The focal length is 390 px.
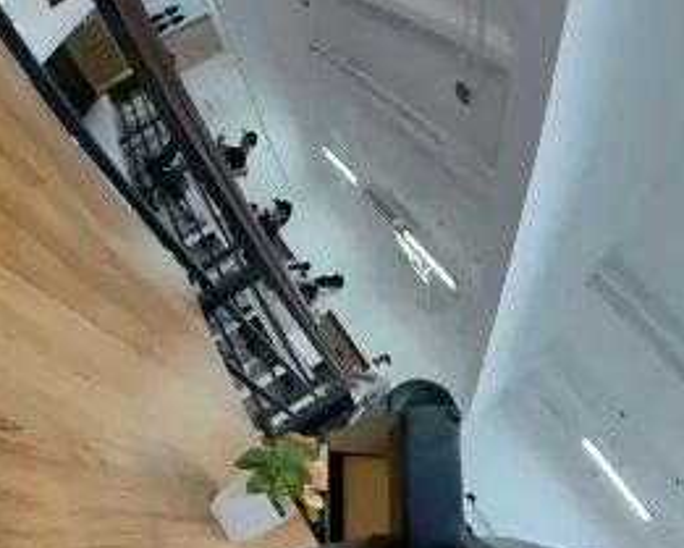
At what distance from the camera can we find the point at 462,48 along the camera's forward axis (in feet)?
11.15

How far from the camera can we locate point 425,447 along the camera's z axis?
8.9cm

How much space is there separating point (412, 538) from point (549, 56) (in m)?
1.64

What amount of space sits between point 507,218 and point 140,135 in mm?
4417

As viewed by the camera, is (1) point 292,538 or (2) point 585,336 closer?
(1) point 292,538

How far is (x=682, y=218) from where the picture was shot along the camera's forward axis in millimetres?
2233

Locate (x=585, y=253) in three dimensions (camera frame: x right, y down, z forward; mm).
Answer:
(1932, -228, 2821)

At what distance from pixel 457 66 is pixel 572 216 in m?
2.13

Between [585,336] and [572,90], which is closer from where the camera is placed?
[572,90]

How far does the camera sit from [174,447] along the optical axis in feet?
1.36

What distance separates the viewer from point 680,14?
131.4cm

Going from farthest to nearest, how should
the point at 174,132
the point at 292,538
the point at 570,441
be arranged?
the point at 570,441 → the point at 174,132 → the point at 292,538

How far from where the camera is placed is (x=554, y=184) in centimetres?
188.4

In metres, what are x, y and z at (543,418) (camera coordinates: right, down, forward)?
(2.853, 2.013, 4.875)

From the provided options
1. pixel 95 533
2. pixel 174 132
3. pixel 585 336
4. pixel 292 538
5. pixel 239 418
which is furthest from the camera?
pixel 585 336

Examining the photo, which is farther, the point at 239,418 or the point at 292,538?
the point at 239,418

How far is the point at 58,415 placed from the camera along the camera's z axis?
0.897 feet

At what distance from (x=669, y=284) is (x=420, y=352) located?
3.51 meters

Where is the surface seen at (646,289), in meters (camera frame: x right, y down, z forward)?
(2.568, 0.046, 2.779)

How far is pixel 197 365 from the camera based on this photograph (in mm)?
687

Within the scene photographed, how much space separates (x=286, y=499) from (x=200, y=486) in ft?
0.34

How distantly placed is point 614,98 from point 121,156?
473.0 cm

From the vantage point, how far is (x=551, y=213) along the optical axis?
209.0 centimetres
